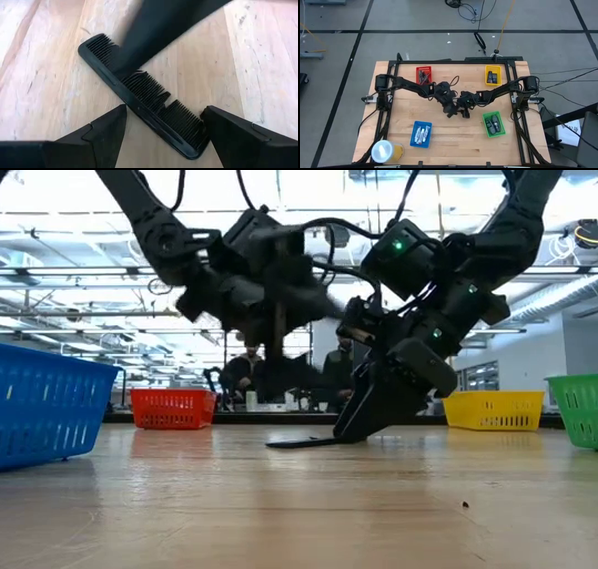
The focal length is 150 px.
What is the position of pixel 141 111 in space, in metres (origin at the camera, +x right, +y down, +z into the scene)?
(-0.006, 0.019, 0.106)

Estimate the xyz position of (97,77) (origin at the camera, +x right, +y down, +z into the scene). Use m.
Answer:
(-0.040, -0.006, 0.116)

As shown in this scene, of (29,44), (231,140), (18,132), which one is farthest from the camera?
(29,44)

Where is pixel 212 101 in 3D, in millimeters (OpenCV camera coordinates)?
(47, 13, 114)

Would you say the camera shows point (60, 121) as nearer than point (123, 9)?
Yes

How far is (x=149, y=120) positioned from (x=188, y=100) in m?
0.034

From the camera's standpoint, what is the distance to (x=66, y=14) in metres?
0.133

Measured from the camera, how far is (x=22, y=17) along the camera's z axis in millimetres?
129

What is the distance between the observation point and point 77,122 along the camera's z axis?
0.103 metres

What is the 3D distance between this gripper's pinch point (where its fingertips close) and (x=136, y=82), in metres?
0.029

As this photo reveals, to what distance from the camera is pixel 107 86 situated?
4.45 inches

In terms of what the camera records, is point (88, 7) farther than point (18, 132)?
Yes

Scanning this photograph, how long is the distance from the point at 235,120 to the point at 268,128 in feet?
0.175

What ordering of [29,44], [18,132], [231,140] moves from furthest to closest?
[29,44] > [18,132] > [231,140]

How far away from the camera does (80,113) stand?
0.105m

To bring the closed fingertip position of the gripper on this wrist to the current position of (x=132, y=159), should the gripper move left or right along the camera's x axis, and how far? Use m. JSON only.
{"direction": "left", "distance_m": 0.022}

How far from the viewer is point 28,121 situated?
102 millimetres

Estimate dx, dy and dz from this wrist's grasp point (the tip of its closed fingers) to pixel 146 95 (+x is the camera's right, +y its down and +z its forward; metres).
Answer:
(-0.013, -0.011, 0.002)

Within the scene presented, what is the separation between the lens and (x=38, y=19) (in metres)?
0.130

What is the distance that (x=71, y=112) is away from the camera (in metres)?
0.105

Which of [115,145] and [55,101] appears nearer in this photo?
[115,145]

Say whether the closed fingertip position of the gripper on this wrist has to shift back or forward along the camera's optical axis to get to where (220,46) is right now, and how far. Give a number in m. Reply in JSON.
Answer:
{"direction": "forward", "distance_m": 0.022}

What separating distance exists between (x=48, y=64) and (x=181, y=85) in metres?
0.106

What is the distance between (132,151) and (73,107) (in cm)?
5.1

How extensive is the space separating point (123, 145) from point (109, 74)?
5.1cm

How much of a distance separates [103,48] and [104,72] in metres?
0.022

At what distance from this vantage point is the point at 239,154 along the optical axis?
69 mm
